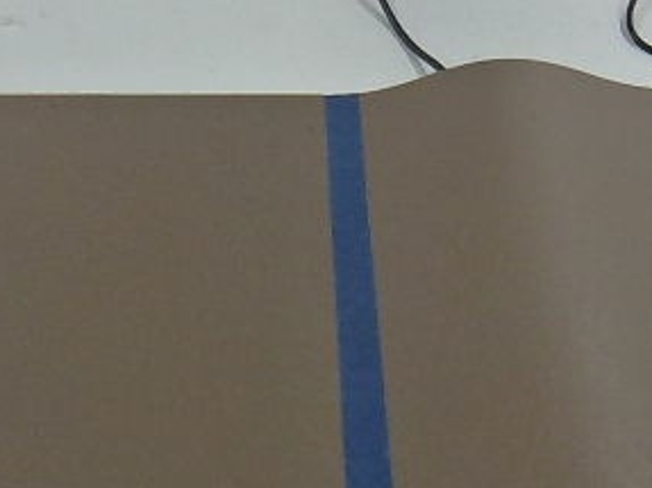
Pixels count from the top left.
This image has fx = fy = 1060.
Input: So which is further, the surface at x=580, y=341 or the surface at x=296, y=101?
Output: I'd go with the surface at x=296, y=101.
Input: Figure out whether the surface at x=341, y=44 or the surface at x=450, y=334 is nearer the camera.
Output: It's the surface at x=450, y=334.
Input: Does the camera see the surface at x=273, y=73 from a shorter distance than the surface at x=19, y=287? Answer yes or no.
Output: No.
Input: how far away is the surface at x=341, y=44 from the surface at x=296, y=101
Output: 21.5 centimetres or so.
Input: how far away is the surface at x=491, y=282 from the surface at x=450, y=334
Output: 2.1 centimetres or so.
